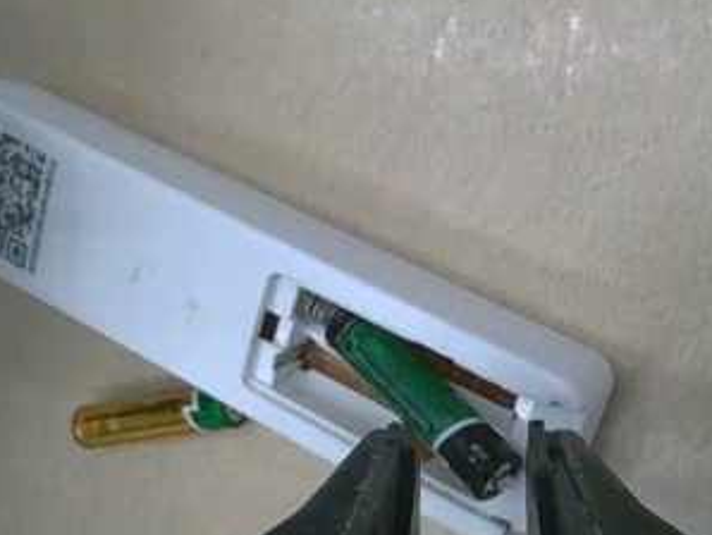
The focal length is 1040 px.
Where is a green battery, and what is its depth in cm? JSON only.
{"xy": [414, 392], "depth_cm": 17.5}
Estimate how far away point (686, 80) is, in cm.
17.2
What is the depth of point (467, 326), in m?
0.17
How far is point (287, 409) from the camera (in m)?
0.19
